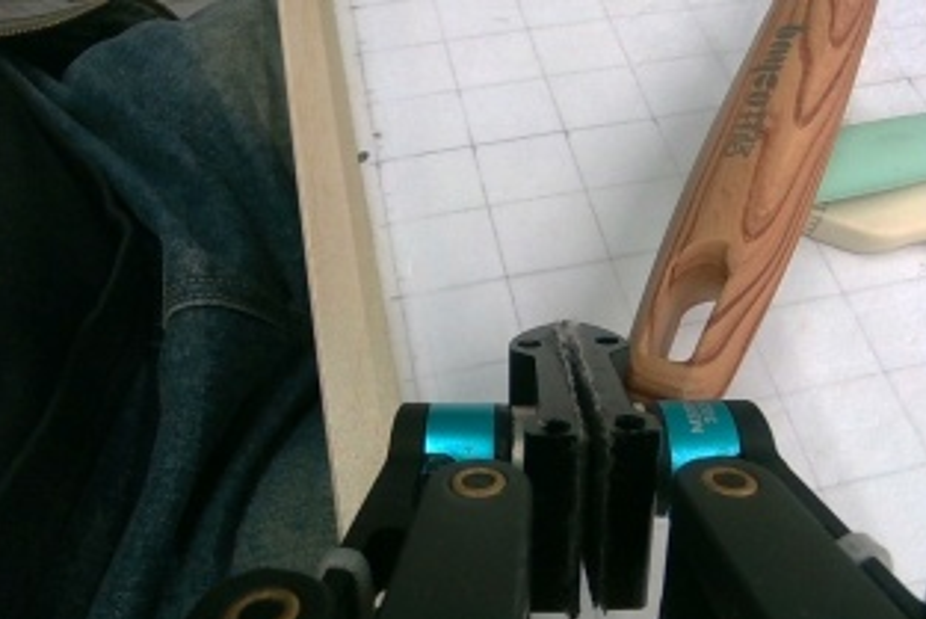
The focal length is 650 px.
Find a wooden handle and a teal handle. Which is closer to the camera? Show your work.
Wooden handle: at (738, 220), depth: about 10.8 cm
Teal handle: at (900, 152), depth: about 13.7 cm
Depths: 10.8 < 13.7
Closer: wooden handle
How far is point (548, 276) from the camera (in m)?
0.142
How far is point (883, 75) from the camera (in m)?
0.171
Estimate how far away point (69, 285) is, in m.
0.200
